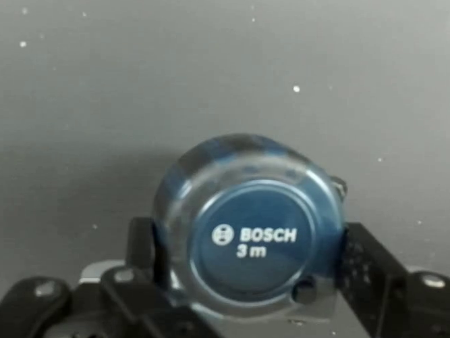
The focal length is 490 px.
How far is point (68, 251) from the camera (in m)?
0.235
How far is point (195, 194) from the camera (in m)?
0.144
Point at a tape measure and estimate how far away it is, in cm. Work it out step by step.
Location: (249, 203)
Opposite edges: (156, 226), (345, 226)
Apparent size = 345 − 156 = 189 px
Physical size ≈ 5.9 cm
Distance = focal length × physical size ÷ apparent size = 490 × 5.9 ÷ 189 = 15.3 cm
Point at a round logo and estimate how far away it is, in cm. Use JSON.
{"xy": [222, 234], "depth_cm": 14.7}
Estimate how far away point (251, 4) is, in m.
0.214
